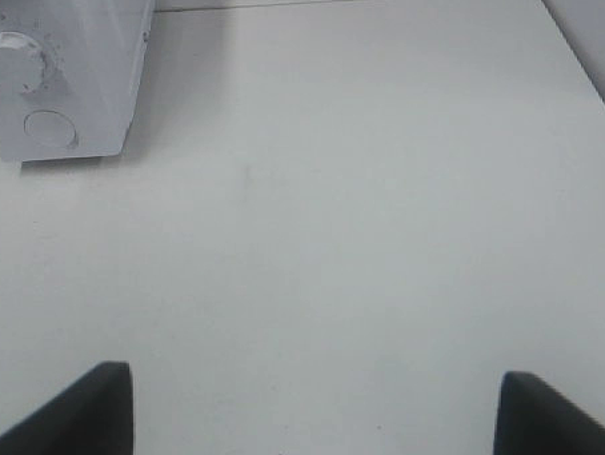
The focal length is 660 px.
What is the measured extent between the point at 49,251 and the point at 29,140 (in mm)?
92

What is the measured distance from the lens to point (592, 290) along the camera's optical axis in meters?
0.425

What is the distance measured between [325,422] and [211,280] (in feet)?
0.424

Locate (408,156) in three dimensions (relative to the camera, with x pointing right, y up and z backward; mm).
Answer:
(84, 56, -523)

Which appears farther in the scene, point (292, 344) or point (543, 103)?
point (543, 103)

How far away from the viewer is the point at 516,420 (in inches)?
4.41

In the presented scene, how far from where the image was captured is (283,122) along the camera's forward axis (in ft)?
1.841

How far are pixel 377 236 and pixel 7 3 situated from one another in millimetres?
282

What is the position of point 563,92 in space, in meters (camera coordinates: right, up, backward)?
(0.223, 0.115, -0.569)

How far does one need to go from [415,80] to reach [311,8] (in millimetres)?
159

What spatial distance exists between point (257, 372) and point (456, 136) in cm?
26.1

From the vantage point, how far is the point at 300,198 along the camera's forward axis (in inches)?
19.60

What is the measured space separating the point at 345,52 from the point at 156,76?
0.576 ft

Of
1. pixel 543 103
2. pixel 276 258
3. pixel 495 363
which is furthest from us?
pixel 543 103

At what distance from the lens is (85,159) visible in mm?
543

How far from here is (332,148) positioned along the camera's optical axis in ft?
1.753

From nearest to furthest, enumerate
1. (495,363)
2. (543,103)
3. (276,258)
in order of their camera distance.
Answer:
(495,363) → (276,258) → (543,103)

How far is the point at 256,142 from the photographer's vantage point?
0.545 metres

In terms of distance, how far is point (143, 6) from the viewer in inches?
24.89

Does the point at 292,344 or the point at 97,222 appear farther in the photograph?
the point at 97,222

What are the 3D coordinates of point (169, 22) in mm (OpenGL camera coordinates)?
(-132, 205, -678)

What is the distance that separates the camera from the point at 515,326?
0.409m
